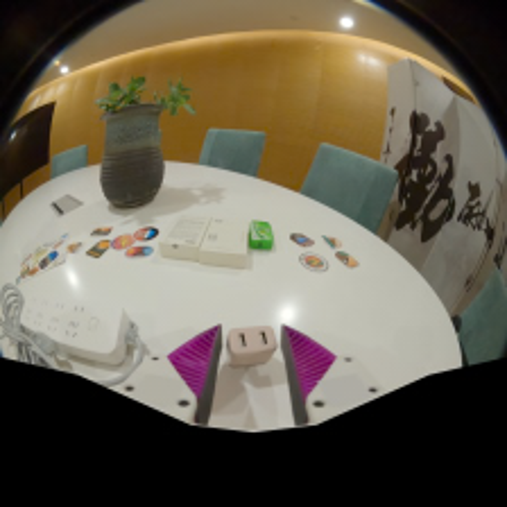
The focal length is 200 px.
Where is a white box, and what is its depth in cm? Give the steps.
Location: (225, 241)
Edges: (202, 243), (245, 243)
Apparent span = 245 − 202 = 43 px
Real span ≈ 7.2 cm
Depth = focal length × real span ÷ apparent span = 200 × 7.2 ÷ 43 = 33.5 cm
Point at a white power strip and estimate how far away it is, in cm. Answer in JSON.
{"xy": [98, 333], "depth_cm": 14.7}
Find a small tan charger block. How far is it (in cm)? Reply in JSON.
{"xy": [252, 340], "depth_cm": 15.2}
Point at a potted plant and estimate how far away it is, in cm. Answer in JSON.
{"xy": [132, 161], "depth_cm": 37.6}
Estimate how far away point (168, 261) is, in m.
0.311
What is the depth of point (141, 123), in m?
0.342
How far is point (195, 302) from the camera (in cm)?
25.2
